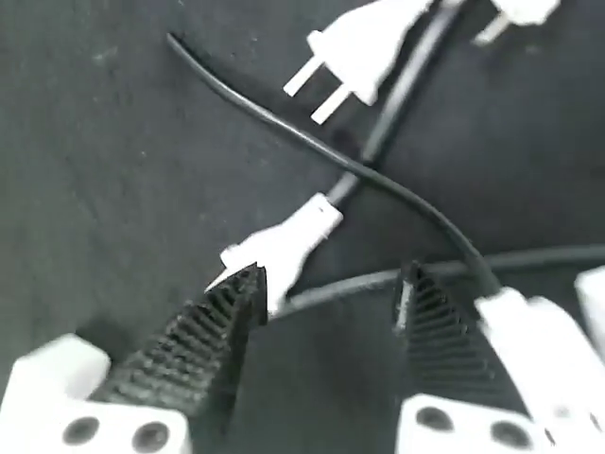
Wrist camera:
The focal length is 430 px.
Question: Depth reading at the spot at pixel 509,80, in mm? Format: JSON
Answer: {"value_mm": 125}

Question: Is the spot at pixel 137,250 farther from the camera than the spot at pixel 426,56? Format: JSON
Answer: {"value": true}

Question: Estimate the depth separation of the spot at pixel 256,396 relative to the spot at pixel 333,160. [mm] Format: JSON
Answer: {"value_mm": 22}

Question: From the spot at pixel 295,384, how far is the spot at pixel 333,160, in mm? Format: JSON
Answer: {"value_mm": 83}

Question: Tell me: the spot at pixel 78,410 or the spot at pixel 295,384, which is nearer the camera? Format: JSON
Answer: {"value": "spot at pixel 78,410"}

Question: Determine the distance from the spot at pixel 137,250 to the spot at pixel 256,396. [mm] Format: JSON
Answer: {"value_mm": 72}

